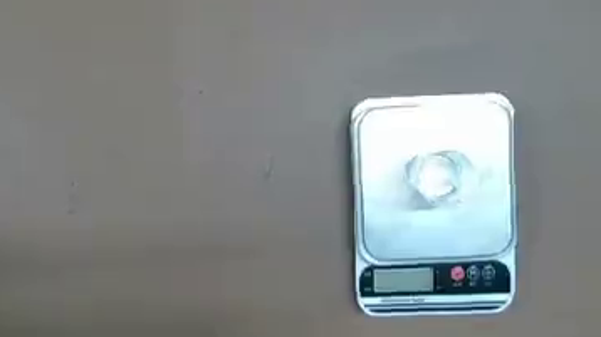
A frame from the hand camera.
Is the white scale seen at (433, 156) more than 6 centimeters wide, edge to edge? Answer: Yes
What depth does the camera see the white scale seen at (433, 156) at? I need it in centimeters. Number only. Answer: 58.4
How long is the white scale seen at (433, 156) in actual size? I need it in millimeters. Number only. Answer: 200
